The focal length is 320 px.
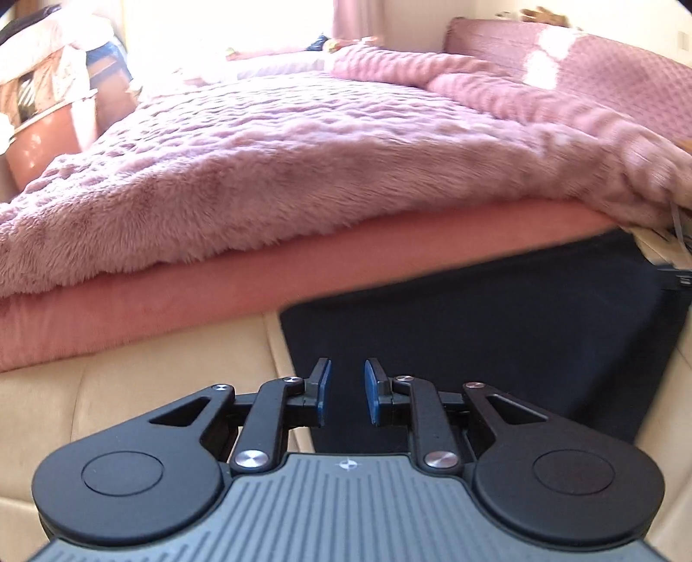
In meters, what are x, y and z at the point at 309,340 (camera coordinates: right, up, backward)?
(-0.028, -0.042, -0.253)

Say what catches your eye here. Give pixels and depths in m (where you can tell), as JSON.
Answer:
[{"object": "dark navy pants", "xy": [497, 329], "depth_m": 0.253}, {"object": "cluttered pink basket", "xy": [47, 130]}, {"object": "fluffy pink blanket", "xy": [302, 173], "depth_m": 0.321}]

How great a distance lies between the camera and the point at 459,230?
14.74 inches

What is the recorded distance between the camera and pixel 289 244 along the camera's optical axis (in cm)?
33.7

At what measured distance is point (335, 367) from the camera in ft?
0.76

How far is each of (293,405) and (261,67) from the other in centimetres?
209.1

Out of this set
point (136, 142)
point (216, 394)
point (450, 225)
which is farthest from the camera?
point (136, 142)

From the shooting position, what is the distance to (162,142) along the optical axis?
21.05 inches

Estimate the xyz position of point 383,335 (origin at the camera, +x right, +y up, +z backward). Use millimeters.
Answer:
(30, -38, -255)

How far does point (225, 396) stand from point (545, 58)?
194.0 centimetres

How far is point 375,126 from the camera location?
39.3 centimetres

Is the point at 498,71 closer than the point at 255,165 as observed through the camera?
No

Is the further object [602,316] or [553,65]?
[553,65]

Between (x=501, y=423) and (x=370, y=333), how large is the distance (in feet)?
0.62

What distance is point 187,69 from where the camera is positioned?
1.45m

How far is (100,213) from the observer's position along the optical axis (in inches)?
10.31

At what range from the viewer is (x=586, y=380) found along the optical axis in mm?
201

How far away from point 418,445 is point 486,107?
3.146 ft
